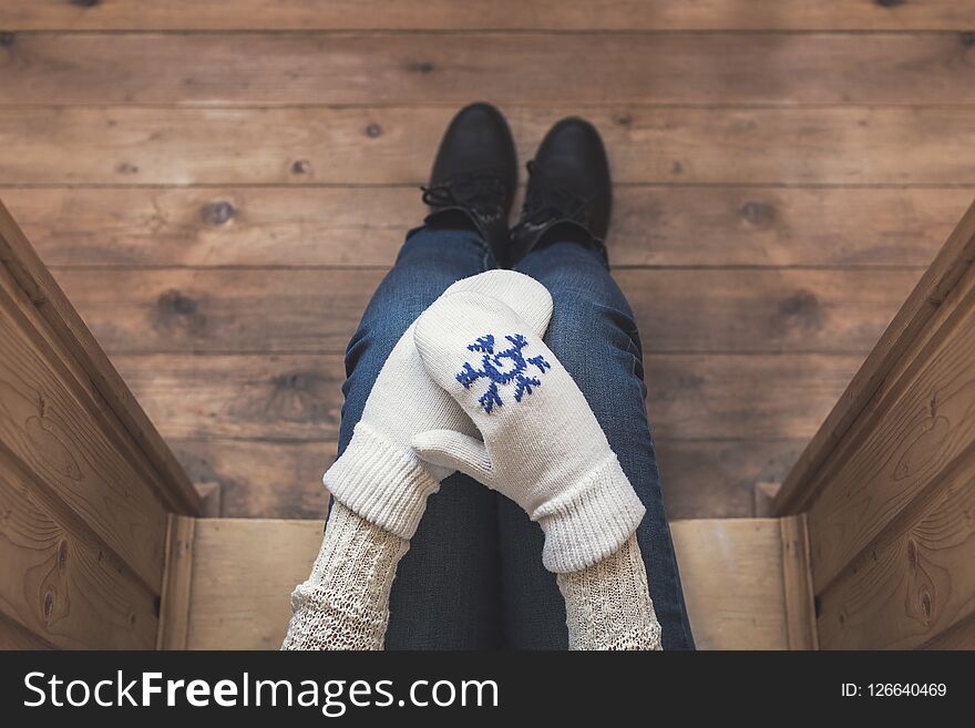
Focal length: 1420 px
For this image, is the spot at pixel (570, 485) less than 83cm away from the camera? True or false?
False

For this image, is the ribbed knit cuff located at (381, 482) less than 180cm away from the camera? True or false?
True

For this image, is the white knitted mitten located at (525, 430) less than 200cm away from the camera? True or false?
True

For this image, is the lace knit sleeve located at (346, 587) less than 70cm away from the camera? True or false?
False

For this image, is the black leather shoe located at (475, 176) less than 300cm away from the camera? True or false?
True

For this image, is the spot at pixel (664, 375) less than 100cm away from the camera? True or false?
False

